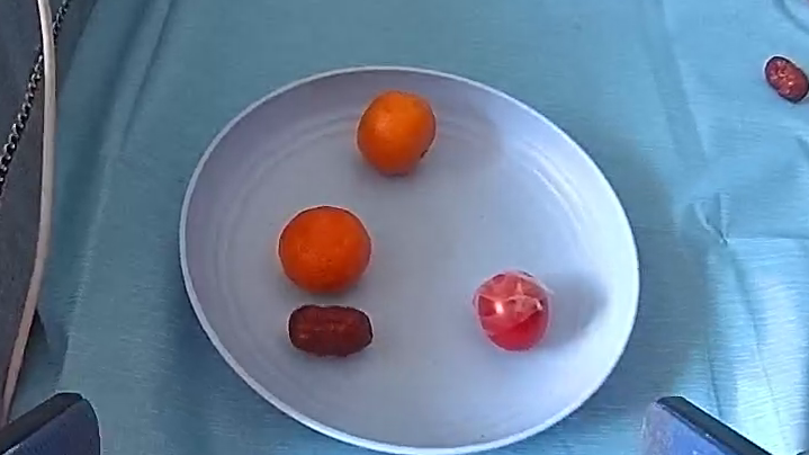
If things can only be pushed leftward in the camera's view, which of the wrapped red fruit at <511, 311> or the date should be pushed to widen the gap between them?
The date.
Is the x-value of the date larger than that of the wrapped red fruit at <511, 311> in the image?
No.
